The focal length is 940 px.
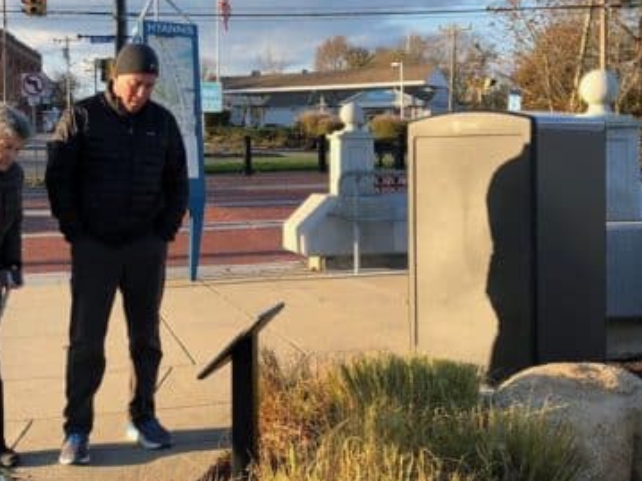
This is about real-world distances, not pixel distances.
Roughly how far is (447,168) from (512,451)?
203 cm

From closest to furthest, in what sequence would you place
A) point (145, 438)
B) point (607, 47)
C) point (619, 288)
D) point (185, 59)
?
point (145, 438), point (619, 288), point (185, 59), point (607, 47)

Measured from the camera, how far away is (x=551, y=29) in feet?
144

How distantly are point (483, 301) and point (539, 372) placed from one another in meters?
0.86

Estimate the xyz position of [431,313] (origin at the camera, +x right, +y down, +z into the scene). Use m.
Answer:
(0.59, 0.39, 5.30)

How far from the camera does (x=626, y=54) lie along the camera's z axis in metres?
47.5

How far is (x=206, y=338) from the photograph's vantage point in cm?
690

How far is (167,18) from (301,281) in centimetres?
288

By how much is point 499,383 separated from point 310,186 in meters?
19.0

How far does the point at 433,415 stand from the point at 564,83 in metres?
43.7

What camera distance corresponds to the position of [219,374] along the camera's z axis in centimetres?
584

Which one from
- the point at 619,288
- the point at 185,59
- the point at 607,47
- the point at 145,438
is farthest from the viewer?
the point at 607,47

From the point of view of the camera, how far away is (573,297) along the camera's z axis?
197 inches

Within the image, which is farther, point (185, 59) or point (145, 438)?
point (185, 59)

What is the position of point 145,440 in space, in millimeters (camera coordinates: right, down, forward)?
(-835, 951, 4487)

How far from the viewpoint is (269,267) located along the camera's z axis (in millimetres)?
10453

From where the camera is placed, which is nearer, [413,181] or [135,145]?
[135,145]

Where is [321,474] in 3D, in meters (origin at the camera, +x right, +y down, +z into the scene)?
(-0.01, 0.72, 3.01)

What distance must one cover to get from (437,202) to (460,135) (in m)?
0.39

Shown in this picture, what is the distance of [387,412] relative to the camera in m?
3.68

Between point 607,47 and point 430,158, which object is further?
point 607,47

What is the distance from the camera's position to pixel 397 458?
10.1ft

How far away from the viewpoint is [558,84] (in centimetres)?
4510
